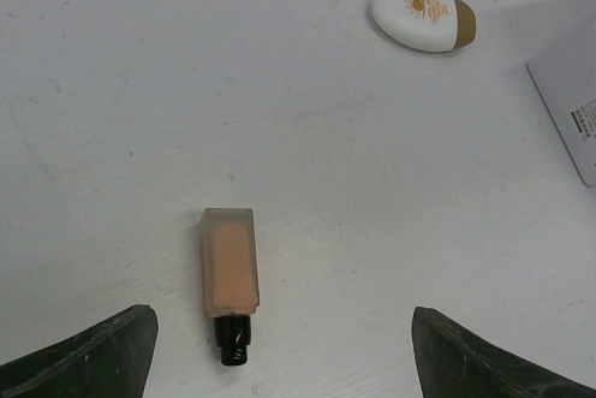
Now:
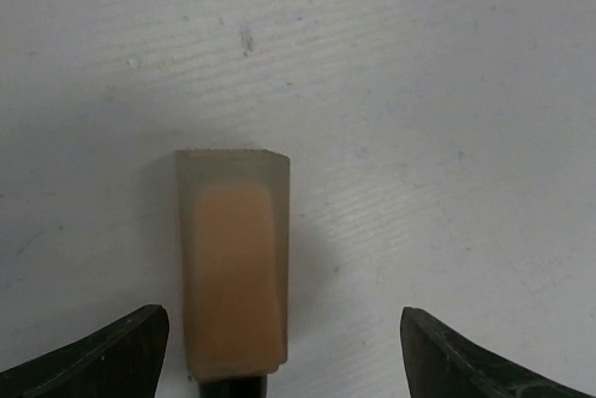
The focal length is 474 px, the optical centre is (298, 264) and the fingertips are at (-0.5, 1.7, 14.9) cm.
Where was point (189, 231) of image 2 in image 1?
[210, 243]
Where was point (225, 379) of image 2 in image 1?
[228, 315]
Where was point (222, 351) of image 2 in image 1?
[226, 296]
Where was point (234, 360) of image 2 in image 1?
[233, 302]
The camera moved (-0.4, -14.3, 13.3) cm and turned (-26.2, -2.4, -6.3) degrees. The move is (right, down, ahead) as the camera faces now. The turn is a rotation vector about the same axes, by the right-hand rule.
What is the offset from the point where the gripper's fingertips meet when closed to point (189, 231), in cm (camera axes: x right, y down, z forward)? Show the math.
Match in image 1: (210, 243)
Lens distortion: small
With the camera's turn undone = (210, 243) rotated by (26.2, 2.4, 6.3) degrees = (236, -5)
Shift in y = -5 - 231 = -236 px
Pixels from centre = -5 - 264 = -269 px
Depth = (focal length * move down - pixels from centre * move ahead) / shift = (474 * (-14.3) - (-269) * 13.3) / (-236) = (-6778.2 - (-3577.7)) / (-236) = -3200.5 / (-236) = 13.6 cm
Right of the camera = (x - centre x) * depth / focal length = (189 - 298) * 13.6 / 474 = -3.1 cm
Down from the camera = (y - centre y) * depth / focal length = (231 - 264) * 13.6 / 474 = -0.9 cm
Offset = (right, down, depth) - fingertips = (-3.1, -0.9, 13.6) - (-0.5, 1.7, 14.9) = (-2.6, -2.6, -1.3) cm
Between the fingers? no
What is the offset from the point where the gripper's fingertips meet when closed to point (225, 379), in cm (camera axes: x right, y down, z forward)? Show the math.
Match in image 1: (228, 315)
Lens distortion: small
With the camera's turn undone = (228, 315) rotated by (26.2, 2.4, 6.3) degrees = (252, 84)
Shift in y = 84 - 379 = -295 px
Pixels from centre = 84 - 264 = -180 px
Depth = (focal length * move down - pixels from centre * move ahead) / shift = (474 * (-14.3) - (-180) * 13.3) / (-295) = (-6778.2 - (-2394)) / (-295) = -4384.2 / (-295) = 14.9 cm
Right of the camera = (x - centre x) * depth / focal length = (225 - 298) * 14.9 / 474 = -2.3 cm
Down from the camera = (y - centre y) * depth / focal length = (379 - 264) * 14.9 / 474 = 3.6 cm
Offset = (right, down, depth) - fingertips = (-2.3, 3.6, 14.9) - (-0.5, 1.7, 14.9) = (-1.8, 1.9, 0.0) cm
Between the fingers? maybe
